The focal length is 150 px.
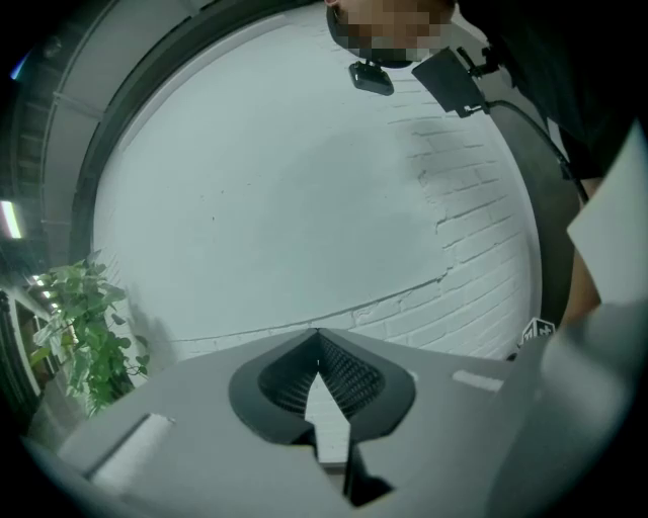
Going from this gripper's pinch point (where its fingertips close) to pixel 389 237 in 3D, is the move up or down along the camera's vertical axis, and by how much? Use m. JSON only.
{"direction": "up", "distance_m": 0.100}

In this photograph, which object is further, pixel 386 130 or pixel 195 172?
pixel 195 172

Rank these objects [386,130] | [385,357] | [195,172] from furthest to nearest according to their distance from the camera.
1. [195,172]
2. [386,130]
3. [385,357]

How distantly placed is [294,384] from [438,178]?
485mm

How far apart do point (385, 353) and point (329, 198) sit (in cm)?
34.4

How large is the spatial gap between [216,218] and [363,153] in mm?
457

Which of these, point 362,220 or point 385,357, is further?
point 362,220

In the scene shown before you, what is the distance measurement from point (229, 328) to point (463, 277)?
68.8 centimetres

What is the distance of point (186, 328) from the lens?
0.46m

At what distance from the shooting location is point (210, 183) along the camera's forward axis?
1.330 feet

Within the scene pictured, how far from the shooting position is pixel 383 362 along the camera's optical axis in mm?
61

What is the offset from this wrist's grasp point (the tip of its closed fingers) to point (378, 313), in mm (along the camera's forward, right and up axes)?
(245, 130, -86)

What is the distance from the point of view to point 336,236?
356mm

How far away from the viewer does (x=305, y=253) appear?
0.37m

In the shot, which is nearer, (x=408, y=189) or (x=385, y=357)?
(x=385, y=357)

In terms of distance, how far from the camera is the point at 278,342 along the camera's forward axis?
0.09 meters

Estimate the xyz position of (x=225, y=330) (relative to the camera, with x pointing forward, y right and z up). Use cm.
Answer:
(41.8, -31.3, -23.6)

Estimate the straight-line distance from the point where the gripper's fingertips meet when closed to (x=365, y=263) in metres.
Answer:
0.26

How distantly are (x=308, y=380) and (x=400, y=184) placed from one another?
0.41 meters

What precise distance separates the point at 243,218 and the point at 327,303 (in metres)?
0.32

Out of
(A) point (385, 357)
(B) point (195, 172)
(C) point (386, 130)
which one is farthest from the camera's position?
(B) point (195, 172)

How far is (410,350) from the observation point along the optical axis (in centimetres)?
6.8

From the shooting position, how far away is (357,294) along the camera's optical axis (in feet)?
1.17

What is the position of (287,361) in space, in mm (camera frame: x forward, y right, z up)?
(74, -19, -57)

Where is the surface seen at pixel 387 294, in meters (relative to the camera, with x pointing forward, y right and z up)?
(0.346, 0.156, -0.091)

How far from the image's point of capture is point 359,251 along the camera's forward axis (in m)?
0.35

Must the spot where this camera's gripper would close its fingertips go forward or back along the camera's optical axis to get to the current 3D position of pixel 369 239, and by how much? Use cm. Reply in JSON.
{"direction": "forward", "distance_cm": 23.6}
